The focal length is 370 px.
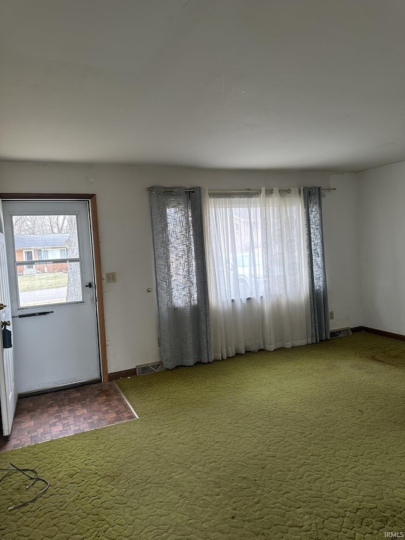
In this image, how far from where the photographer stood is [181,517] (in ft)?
6.63

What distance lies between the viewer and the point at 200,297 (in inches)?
175

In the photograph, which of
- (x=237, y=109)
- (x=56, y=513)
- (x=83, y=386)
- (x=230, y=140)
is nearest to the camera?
(x=56, y=513)

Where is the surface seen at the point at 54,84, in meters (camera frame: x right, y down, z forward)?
(-0.81, -1.01, 2.01)

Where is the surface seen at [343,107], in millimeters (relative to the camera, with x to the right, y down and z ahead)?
(1017, -1170, 2676)

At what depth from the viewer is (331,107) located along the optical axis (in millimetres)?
2654

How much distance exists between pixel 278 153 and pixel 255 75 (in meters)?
1.99

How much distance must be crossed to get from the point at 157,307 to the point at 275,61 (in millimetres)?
3038

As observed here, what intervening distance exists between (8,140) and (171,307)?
2326 mm

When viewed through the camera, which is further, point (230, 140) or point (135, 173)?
point (135, 173)

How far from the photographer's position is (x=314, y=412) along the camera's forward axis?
124 inches

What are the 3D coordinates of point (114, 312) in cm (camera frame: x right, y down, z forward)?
(-100, 48, 420)

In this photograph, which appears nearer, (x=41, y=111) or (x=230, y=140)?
(x=41, y=111)

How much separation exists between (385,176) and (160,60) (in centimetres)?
431

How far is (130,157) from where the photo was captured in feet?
12.6

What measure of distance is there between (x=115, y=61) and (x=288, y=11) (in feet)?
2.70

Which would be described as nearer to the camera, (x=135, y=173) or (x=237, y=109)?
(x=237, y=109)

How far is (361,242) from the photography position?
221 inches

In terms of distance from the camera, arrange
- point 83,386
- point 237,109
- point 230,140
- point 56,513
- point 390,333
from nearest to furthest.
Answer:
point 56,513
point 237,109
point 230,140
point 83,386
point 390,333

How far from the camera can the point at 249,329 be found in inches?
194

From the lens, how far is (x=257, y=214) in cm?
486

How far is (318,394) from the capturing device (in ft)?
11.5

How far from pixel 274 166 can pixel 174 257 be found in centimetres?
172
